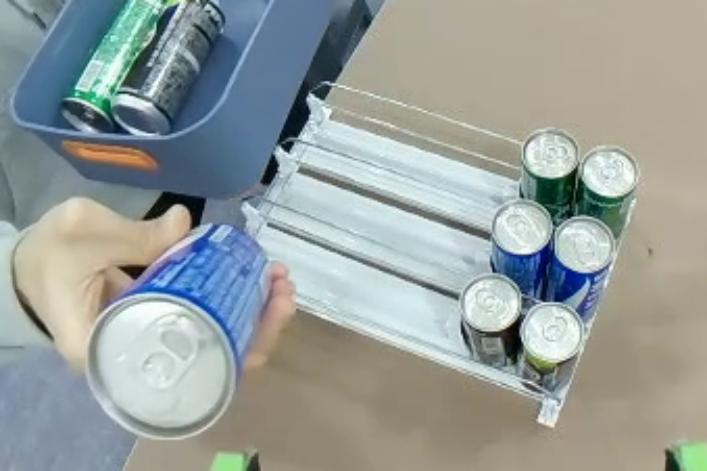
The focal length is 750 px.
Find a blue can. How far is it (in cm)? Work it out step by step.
Pixel: (584, 244)
Endpoints: (551, 259), (607, 273)
Size in the image = sqrt((607 - 551)**2 + (273 - 259)**2) = 58 px
Real size ~ 4.8 cm
Depth = focal length * real size / size in the image = 750 * 4.8 / 58 = 62.1 cm
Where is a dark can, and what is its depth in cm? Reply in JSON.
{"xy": [155, 88], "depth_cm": 54.4}
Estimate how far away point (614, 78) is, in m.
0.858
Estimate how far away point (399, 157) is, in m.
0.816
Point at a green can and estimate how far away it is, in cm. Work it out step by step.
Pixel: (610, 171)
Endpoints: (578, 179), (633, 197)
Size in the image = sqrt((633 - 578)**2 + (197 - 179)**2) = 58 px
Real size ~ 5.1 cm
Depth = focal length * real size / size in the image = 750 * 5.1 / 58 = 65.9 cm
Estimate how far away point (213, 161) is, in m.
0.517
